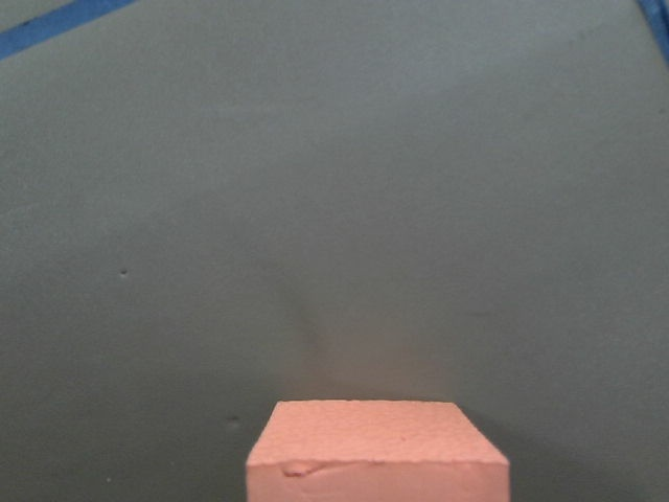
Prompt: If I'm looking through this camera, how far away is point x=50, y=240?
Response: 17.5 cm

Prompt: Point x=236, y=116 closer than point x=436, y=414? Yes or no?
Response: No

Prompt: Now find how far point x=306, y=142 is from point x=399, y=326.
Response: 7.4 cm

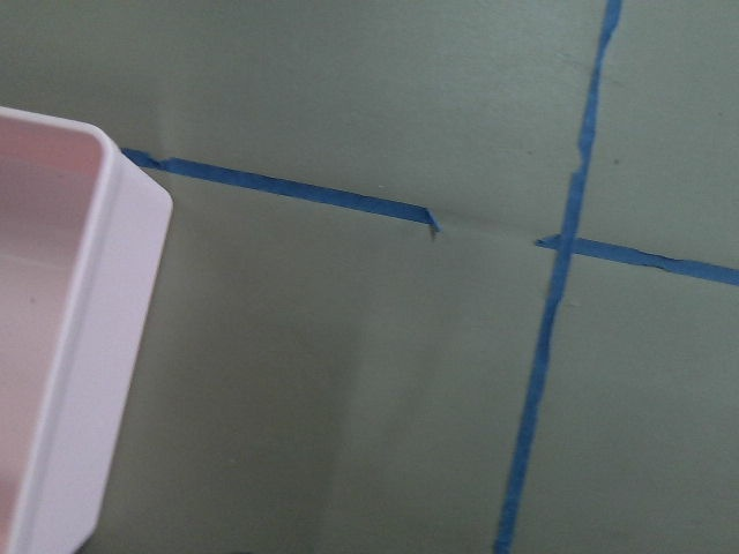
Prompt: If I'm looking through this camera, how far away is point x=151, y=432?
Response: 33.6 cm

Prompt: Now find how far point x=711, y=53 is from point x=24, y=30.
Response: 44.9 cm

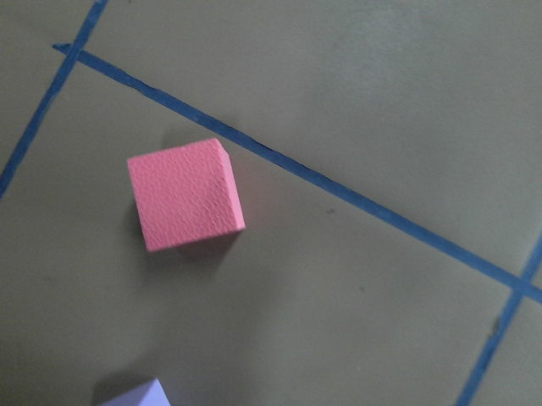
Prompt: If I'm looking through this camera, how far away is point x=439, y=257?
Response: 30.8 cm

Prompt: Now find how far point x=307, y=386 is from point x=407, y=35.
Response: 29.0 cm

